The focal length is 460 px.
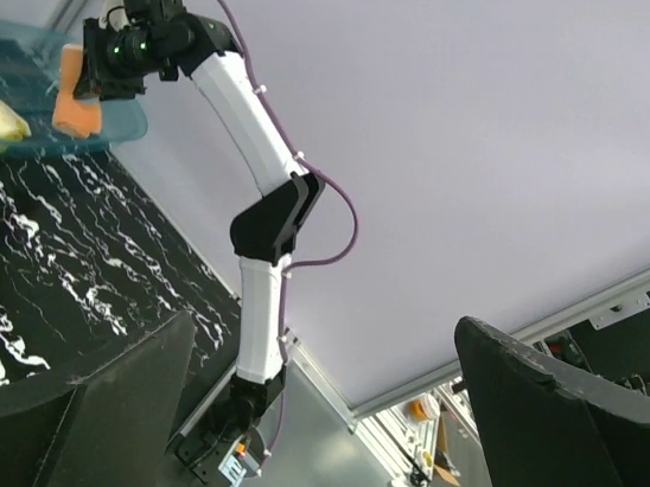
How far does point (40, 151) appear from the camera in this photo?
0.78 m

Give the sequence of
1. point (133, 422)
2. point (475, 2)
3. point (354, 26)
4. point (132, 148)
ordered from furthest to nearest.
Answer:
1. point (132, 148)
2. point (354, 26)
3. point (475, 2)
4. point (133, 422)

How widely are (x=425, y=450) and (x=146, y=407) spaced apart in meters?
1.22

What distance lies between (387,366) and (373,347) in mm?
54

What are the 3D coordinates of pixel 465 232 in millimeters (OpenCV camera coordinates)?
(258, -19, 847)

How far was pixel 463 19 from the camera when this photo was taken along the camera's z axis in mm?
727

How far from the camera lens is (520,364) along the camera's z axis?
0.328 feet

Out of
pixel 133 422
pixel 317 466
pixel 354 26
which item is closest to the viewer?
pixel 133 422

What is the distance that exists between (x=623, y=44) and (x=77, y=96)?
81.1 centimetres

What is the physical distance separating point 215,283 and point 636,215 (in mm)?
775

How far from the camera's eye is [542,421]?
0.09 meters

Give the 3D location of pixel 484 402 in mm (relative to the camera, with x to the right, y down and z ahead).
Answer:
(42, 42, 121)

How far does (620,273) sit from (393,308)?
1.360 ft

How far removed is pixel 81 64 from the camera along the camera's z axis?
676 mm

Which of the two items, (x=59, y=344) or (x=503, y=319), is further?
(x=503, y=319)

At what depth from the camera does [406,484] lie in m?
1.04

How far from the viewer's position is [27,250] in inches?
26.64

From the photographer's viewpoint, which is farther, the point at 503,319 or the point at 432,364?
the point at 432,364

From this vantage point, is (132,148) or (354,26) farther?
(132,148)

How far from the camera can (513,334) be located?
2.880 ft

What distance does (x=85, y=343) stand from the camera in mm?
666

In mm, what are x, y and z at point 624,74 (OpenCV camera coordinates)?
(453, -256, 695)

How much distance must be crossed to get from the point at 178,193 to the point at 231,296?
0.25 m
